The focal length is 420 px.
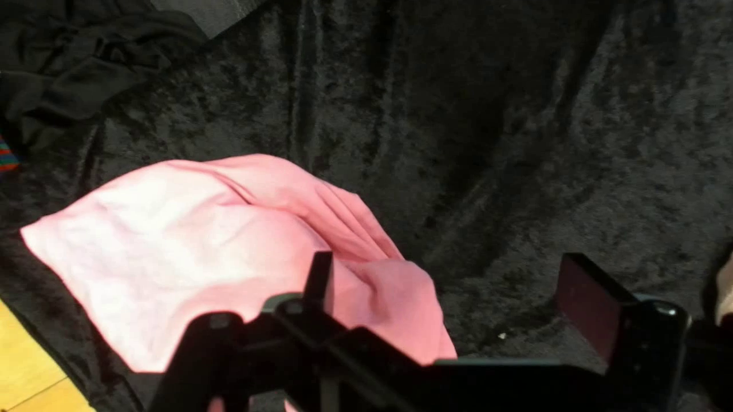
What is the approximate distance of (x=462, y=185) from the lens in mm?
275

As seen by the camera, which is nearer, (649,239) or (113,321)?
(113,321)

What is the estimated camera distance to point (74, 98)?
1091 mm

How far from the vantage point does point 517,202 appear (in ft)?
0.91

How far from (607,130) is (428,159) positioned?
0.369 feet

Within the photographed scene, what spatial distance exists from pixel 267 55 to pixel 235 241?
0.12m

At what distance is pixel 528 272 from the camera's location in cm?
28.7

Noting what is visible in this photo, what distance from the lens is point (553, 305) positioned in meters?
0.29

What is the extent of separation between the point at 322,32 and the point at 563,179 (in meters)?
0.18

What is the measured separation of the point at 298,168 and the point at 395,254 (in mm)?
86

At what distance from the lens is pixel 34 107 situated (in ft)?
3.60

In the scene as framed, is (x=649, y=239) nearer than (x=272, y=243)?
No

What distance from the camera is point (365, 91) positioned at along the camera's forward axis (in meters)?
0.27

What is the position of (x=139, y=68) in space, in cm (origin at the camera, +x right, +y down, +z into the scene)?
(-61.2, -37.6, 112.8)

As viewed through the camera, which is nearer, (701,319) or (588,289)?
(588,289)

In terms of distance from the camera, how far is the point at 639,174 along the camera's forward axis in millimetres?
268

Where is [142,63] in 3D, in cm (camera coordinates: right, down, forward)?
(-60.4, -39.1, 112.9)
